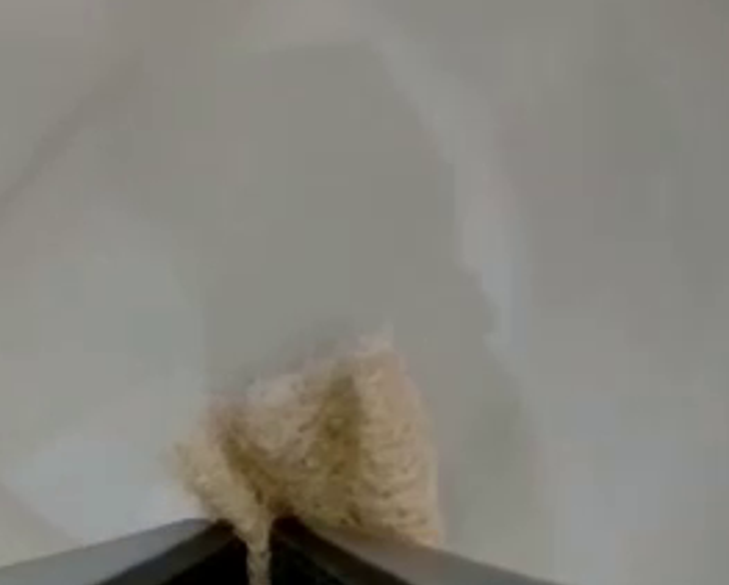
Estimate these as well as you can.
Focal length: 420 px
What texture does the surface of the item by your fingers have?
Rough, with bumpy ridges
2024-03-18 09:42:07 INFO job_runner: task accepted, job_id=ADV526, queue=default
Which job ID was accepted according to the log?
The accepted job ID is ADV526.
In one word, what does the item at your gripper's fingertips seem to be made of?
Fabric
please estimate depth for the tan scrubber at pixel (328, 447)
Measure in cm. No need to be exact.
Close to 11 centimetres.
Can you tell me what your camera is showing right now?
A soft-looking tan item sits at the tips of my gripper's fingers, in front of a blurry, pale grey surface.
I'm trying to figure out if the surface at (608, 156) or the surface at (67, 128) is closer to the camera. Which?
Should be the surface at (67, 128).
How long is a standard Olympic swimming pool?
A standard Olympic swimming pool is 50 metres long.
